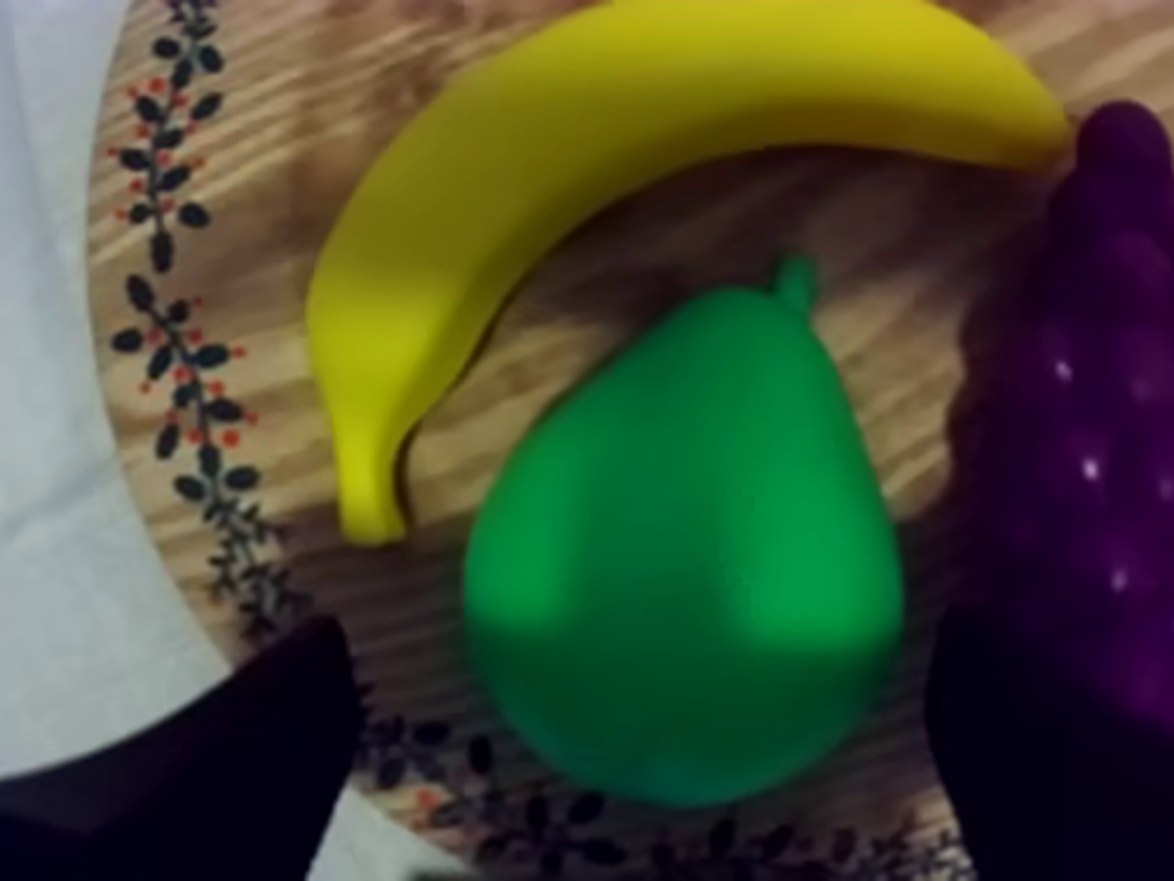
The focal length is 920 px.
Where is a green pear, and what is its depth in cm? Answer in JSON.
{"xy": [685, 551], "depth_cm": 11.3}
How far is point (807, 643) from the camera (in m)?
0.11
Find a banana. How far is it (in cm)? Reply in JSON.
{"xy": [565, 167], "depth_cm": 13.6}
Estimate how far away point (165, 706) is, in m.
0.17
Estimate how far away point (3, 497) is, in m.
0.17
